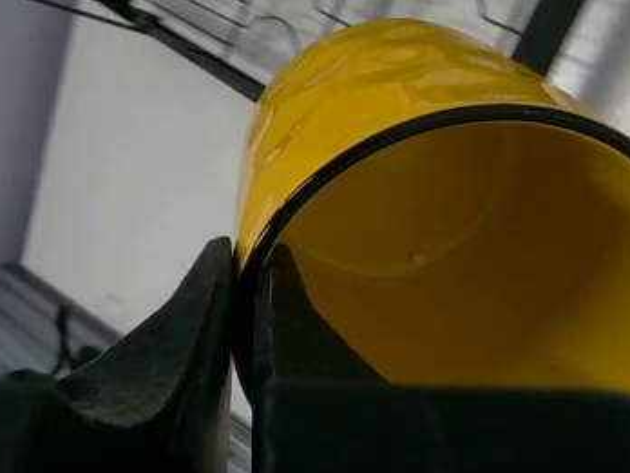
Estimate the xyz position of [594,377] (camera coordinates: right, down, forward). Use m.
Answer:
(0.058, 0.029, 0.155)

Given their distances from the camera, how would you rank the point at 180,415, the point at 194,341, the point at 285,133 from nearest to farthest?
1. the point at 180,415
2. the point at 194,341
3. the point at 285,133

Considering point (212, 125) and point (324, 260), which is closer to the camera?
point (324, 260)

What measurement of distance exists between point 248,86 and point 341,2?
86 mm

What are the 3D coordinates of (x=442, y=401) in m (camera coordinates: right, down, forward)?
(0.006, 0.008, 0.035)

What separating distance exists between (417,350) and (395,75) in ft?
0.231

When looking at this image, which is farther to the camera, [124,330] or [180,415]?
[124,330]

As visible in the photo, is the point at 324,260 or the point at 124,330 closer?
the point at 324,260

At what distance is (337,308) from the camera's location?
178mm

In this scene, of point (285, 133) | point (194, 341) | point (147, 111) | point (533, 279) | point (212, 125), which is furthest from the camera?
point (147, 111)

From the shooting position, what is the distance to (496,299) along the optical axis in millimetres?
178

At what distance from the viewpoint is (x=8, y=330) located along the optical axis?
779 mm

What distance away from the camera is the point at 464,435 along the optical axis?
1.34 inches

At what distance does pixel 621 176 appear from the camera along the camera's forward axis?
0.142 m

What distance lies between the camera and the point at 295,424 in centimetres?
3.4

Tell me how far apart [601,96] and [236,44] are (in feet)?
0.918

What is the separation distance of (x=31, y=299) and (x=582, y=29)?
1.973 ft

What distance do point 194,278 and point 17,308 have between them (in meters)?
0.722

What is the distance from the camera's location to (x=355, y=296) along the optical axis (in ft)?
0.603

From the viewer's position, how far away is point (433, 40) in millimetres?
155

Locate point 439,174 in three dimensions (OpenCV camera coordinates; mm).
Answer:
(32, -16, 187)

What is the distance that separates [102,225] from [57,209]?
8.7 cm

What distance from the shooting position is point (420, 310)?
18.4 cm
